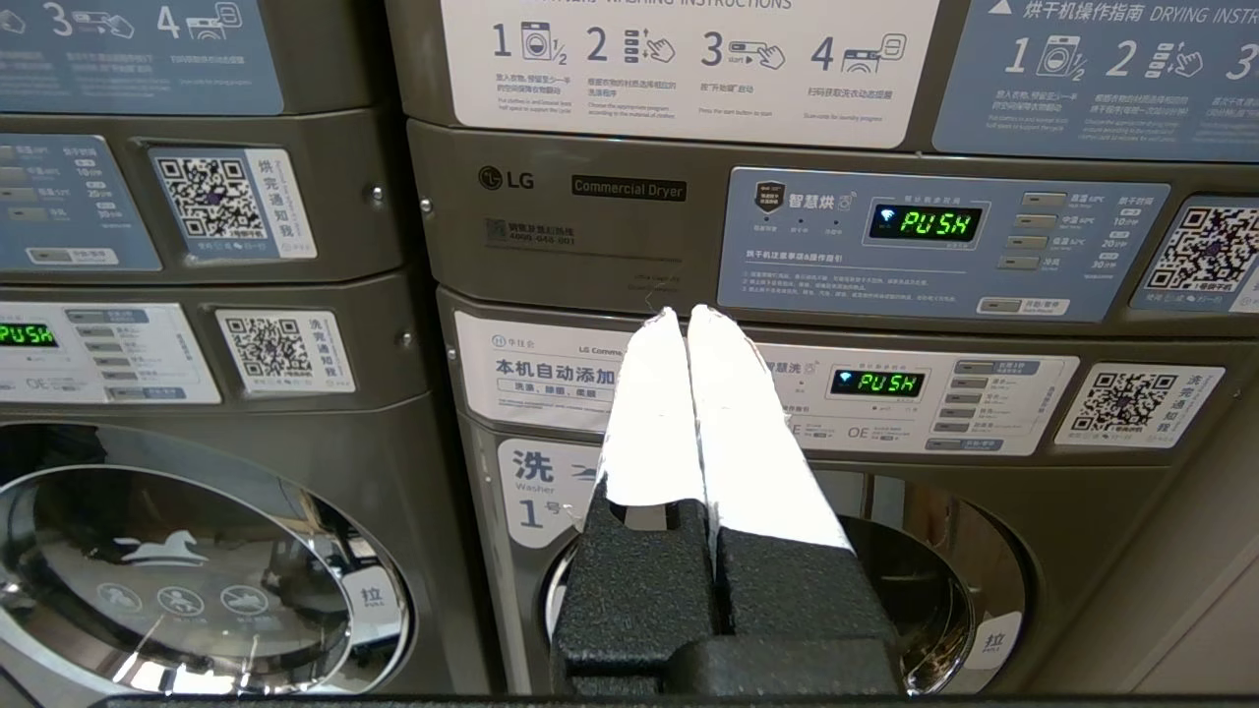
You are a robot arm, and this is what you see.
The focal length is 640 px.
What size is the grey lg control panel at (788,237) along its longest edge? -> About 28.3 centimeters, I think.
